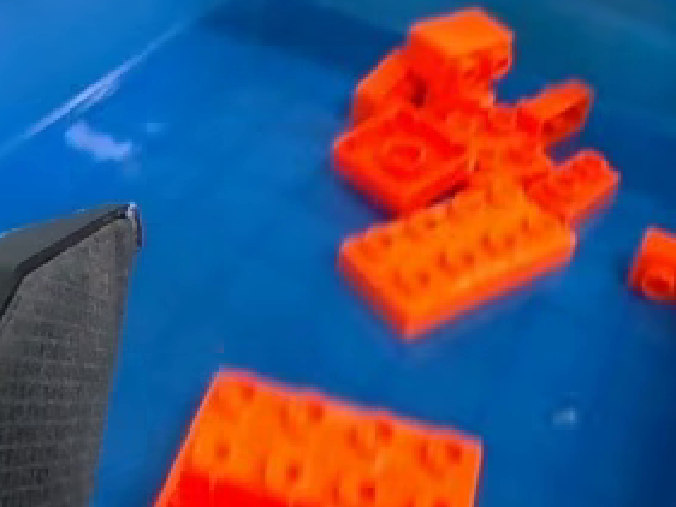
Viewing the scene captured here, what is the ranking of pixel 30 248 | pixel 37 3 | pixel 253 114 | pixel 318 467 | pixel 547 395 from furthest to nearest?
pixel 253 114
pixel 37 3
pixel 547 395
pixel 318 467
pixel 30 248

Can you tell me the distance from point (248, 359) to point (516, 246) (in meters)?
0.077

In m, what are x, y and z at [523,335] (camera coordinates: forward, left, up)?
(0.245, -0.048, -0.021)

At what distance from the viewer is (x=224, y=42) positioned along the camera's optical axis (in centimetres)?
33.0

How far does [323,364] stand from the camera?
0.231 m

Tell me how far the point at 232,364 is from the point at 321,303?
0.030 meters

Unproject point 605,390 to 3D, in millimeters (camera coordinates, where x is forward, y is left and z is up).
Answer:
(234, -66, -34)

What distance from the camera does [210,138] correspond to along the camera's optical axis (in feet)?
0.952

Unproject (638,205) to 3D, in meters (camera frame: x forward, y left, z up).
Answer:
(0.291, -0.094, 0.015)

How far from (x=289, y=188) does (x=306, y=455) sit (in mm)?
98

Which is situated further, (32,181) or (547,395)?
(32,181)

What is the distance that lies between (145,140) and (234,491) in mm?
134

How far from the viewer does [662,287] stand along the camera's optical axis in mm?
260

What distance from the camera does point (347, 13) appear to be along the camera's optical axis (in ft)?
1.160

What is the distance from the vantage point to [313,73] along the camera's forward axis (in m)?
0.323

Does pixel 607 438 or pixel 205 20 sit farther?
pixel 205 20

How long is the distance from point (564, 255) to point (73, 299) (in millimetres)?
199

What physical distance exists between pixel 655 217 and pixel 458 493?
13.0cm

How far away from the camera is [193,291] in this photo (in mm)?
244

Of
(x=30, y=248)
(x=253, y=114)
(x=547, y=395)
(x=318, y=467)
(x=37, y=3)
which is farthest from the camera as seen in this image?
(x=253, y=114)

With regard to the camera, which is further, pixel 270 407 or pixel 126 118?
pixel 126 118

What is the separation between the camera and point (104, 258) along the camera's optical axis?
0.308 ft

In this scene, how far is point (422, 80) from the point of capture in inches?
11.87
